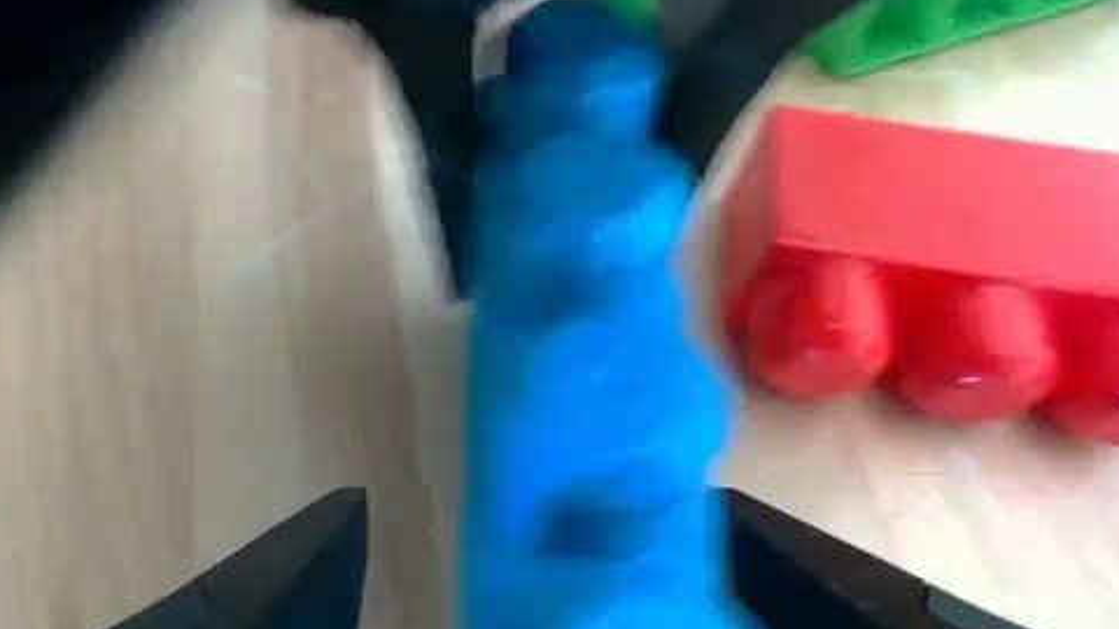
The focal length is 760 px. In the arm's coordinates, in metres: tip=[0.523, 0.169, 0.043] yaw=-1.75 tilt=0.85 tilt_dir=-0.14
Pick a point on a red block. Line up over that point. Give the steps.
Red block: at (968, 266)
Going straight down, the gripper lands at: (535, 512)
Offset right in the picture: about 0.089 m
Offset up in the picture: about 0.055 m
Picture right, in the arm's axes = (cos(yaw), sin(yaw)) = (cos(-1.75), sin(-1.75)) = (-0.178, -0.984)
Picture up, in the arm's axes = (-sin(yaw), cos(yaw)) = (0.984, -0.178)
Move = offset right * picture right + offset up * picture up = 0.089 * (-0.178, -0.984) + 0.055 * (0.984, -0.178) = (0.038, -0.097) m
Goal = tip + move = (0.523, 0.169) + (0.038, -0.097) = (0.561, 0.072) m
Distance to move = sqrt(0.038^2 + (-0.097)^2) = 0.104 m
Lined up already (within 0.02 m)? 0.104 >= 0.02, so no
